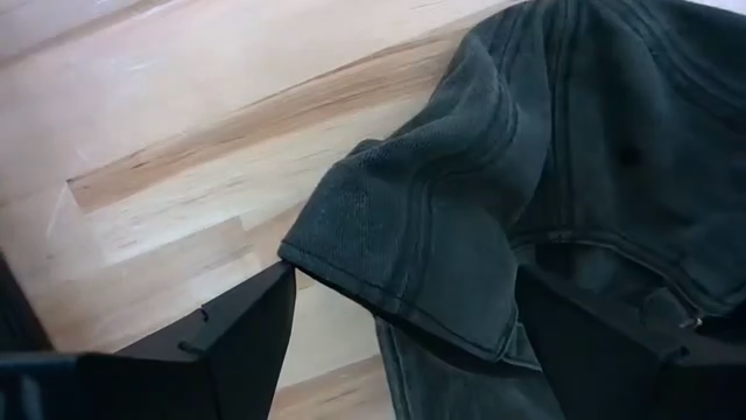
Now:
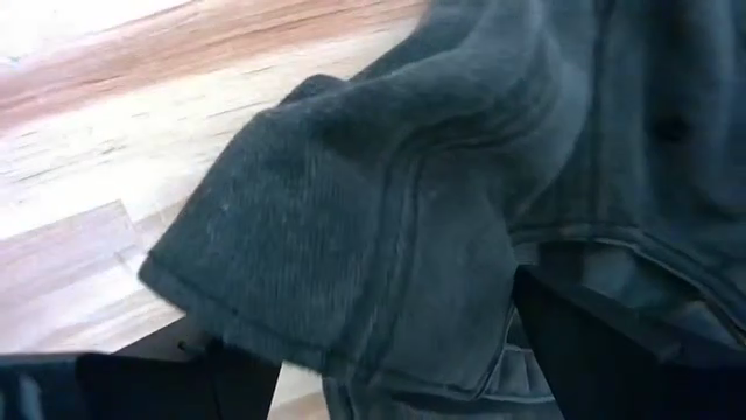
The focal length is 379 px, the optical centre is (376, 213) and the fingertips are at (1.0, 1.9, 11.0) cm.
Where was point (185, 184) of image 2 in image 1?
[279, 205]
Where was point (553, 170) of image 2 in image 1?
[529, 189]
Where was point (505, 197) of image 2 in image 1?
[500, 210]
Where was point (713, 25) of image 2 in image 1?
[648, 80]
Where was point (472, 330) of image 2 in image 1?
[486, 300]
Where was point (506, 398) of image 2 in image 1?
[521, 364]
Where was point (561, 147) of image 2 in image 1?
[530, 172]
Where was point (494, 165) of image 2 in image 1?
[486, 186]
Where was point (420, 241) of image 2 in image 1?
[435, 230]
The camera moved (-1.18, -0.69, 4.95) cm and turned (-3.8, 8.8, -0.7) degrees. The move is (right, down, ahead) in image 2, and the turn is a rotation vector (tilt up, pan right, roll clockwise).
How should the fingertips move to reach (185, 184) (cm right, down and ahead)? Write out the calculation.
In image 1: (279, 205)
Lens distortion: small
With the camera's turn undone = (279, 205) rotated by (3.8, -8.8, 0.7) degrees = (214, 177)
Shift in x = 214 - 185 = 29 px
Pixels from centre = 214 - 376 = -162 px
Depth = (focal length * move right - pixels from centre * move ahead) / shift = (379 * (-1.18) - (-162) * 4.95) / 29 = (-447.22 - (-801.9)) / 29 = 354.68 / 29 = 12.2 cm
Right of the camera = (x - centre x) * depth / focal length = (185 - 376) * 12.2 / 379 = -6.1 cm
Down from the camera = (y - centre y) * depth / focal length = (184 - 213) * 12.2 / 379 = -0.9 cm
Offset = (right, down, depth) - fingertips = (-6.1, -0.9, 12.2) - (1.0, 1.9, 11.0) = (-7.1, -2.8, 1.2) cm
Would the fingertips close on that exact spot? no
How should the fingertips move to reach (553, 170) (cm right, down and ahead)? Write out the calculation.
In image 1: (529, 189)
Lens distortion: small
With the camera's turn undone = (529, 189) rotated by (3.8, -8.8, 0.7) degrees = (466, 167)
Shift in x = 466 - 553 = -87 px
Pixels from centre = 466 - 376 = 90 px
Depth = (focal length * move right - pixels from centre * move ahead) / shift = (379 * (-1.18) - 90 * 4.95) / (-87) = (-447.22 - 445.5) / (-87) = -892.72 / (-87) = 10.3 cm
Right of the camera = (x - centre x) * depth / focal length = (553 - 376) * 10.3 / 379 = 4.8 cm
Down from the camera = (y - centre y) * depth / focal length = (170 - 213) * 10.3 / 379 = -1.2 cm
Offset = (right, down, depth) - fingertips = (4.8, -1.2, 10.3) - (1.0, 1.9, 11.0) = (3.8, -3.1, -0.7) cm
Would the fingertips close on that exact spot? no
